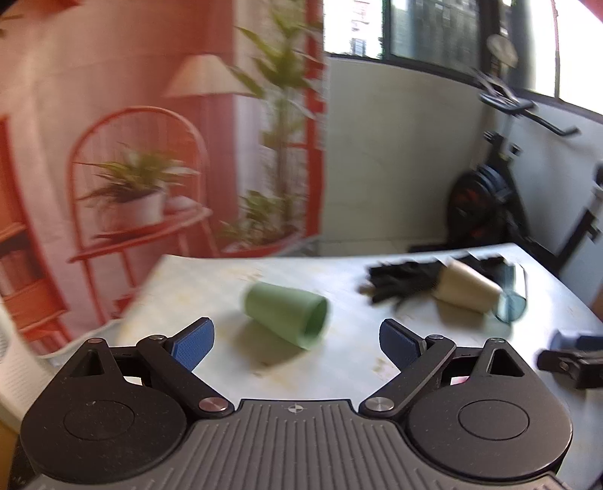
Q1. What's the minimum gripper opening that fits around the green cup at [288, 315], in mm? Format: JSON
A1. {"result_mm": 65}

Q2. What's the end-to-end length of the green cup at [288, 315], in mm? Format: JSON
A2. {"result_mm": 121}

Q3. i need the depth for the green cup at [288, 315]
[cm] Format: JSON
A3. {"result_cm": 33.5}

